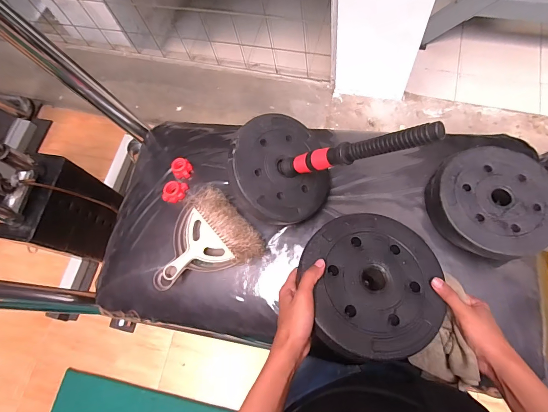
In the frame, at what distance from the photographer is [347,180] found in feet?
2.028

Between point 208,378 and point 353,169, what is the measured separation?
37.76 inches

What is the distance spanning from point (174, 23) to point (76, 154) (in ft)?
3.010

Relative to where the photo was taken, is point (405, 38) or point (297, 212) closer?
point (297, 212)

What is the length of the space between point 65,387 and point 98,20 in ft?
5.016

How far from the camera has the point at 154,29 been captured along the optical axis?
179.9cm

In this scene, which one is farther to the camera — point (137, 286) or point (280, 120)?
point (137, 286)

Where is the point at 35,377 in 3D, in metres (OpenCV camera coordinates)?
(-0.865, 0.626, 1.208)

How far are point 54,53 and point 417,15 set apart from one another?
3.095ft

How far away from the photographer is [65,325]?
4.135 feet

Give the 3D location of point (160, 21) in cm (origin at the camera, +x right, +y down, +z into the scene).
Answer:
(-61.1, -99.7, 179.6)

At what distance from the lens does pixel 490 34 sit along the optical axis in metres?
1.617

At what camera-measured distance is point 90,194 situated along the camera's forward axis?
86.8 cm

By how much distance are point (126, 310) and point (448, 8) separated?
1800 mm

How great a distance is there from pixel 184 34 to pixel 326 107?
105.7 centimetres

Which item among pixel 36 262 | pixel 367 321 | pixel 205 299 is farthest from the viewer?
pixel 36 262

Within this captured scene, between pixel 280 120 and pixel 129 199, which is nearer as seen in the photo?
pixel 280 120

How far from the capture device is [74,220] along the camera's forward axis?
0.832 meters

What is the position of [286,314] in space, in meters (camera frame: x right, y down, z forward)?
(0.015, 0.133, 0.395)

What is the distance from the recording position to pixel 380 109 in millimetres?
1304

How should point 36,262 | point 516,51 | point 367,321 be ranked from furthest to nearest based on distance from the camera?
point 516,51 > point 36,262 > point 367,321

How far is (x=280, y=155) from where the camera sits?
1.834 feet

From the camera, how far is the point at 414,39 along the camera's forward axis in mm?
1039
